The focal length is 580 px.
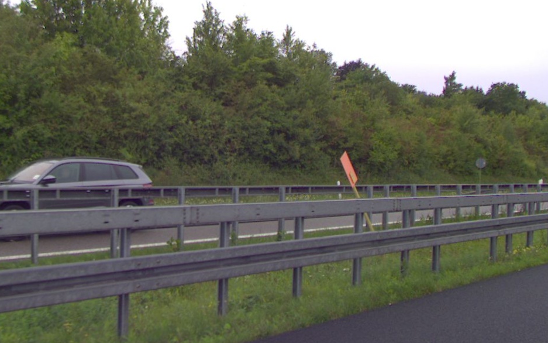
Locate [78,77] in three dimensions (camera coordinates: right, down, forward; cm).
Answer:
(-871, -405, 2494)

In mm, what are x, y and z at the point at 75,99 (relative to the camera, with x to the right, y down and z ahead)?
(-8343, -2939, 23561)

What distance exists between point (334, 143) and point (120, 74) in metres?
17.3

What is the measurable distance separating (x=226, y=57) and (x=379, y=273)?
24.8 meters

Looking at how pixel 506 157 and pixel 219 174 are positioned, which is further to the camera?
pixel 506 157

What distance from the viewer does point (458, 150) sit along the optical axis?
50569 mm

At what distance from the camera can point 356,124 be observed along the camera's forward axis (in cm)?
4186

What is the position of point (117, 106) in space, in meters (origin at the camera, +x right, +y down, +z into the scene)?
(-7.07, -2.83, 25.48)

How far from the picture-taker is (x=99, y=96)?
24958mm

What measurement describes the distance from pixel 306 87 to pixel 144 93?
494 inches

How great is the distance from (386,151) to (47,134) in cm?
2565

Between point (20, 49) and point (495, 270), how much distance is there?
19803 mm

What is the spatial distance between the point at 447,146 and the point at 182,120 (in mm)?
28358

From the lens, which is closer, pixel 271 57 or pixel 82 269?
pixel 82 269

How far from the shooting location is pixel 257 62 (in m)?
33.6

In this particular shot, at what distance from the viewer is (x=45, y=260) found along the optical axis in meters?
8.32

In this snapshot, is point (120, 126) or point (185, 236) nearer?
point (185, 236)

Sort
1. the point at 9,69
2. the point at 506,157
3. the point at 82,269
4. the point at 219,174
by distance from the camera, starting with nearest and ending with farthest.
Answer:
the point at 82,269 → the point at 9,69 → the point at 219,174 → the point at 506,157

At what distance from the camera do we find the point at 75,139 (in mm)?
23396

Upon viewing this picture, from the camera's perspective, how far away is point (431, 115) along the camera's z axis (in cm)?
5959

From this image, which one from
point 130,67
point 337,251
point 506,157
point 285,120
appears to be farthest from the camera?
point 506,157

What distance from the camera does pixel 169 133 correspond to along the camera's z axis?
2665 centimetres

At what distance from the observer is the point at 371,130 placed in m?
40.3
